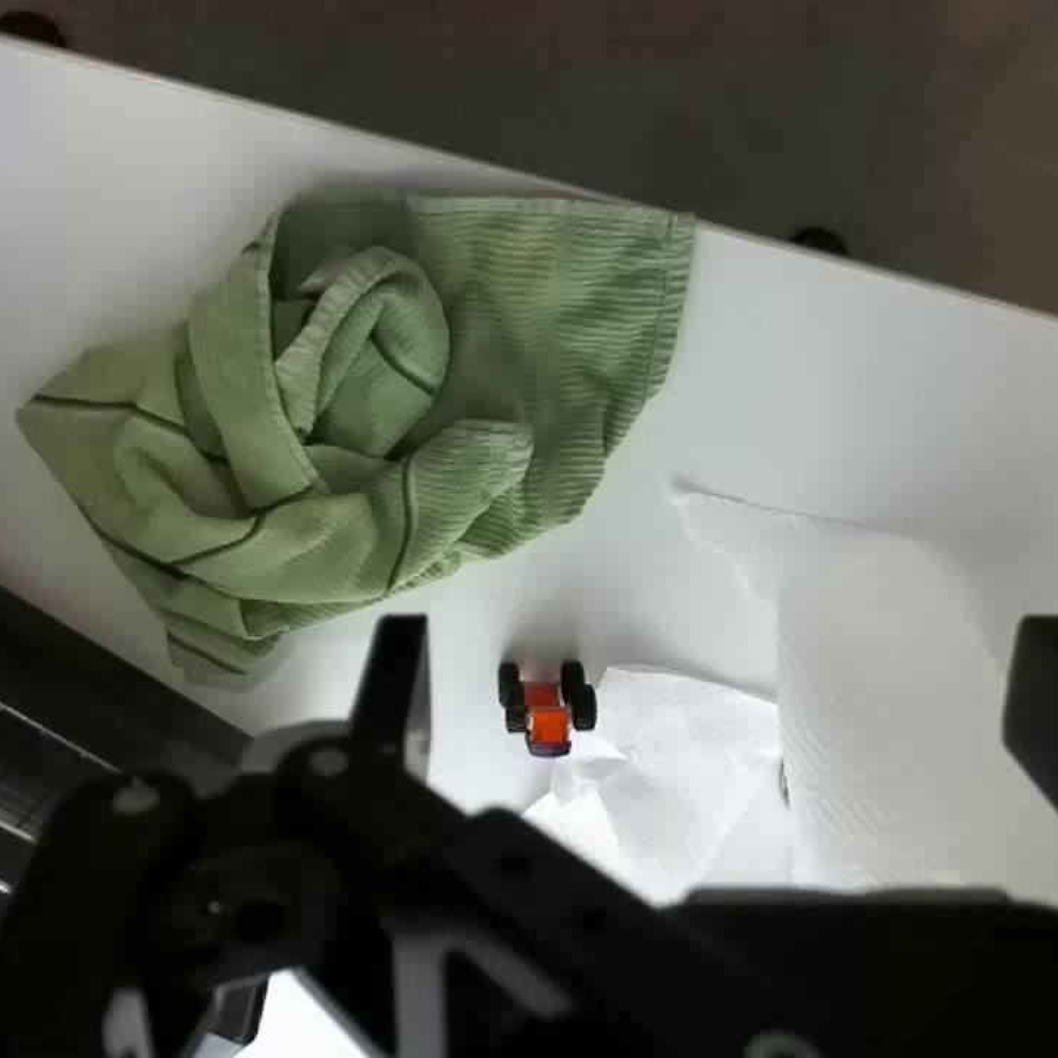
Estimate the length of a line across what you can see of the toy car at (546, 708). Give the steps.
Real size ≈ 5.4 cm
Opposite edges: (503, 709), (596, 707)
Apparent size = √((596 - 503)² + (709 - 707)²) = 93 px
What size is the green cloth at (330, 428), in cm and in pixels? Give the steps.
Real size ≈ 33.7 cm
Opposite edges: (122, 569), (656, 210)
Apparent size = √((656 - 122)² + (569 - 210)²) = 643 px
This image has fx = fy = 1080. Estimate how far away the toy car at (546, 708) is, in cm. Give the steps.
Distance = focal length · real size / apparent size = 1080 · 5.4 / 93 = 62.7 cm
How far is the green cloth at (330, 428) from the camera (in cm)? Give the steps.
Distance = focal length · real size / apparent size = 1080 · 33.7 / 643 = 56.6 cm
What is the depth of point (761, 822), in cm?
76.4
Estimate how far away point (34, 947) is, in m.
0.09
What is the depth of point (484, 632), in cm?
66.5
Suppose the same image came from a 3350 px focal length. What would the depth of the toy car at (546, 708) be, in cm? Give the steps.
Distance = focal length · real size / apparent size = 3350 · 5.4 / 93 = 194.5 cm
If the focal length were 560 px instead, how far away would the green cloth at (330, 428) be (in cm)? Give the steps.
Distance = focal length · real size / apparent size = 560 · 33.7 / 643 = 29.3 cm
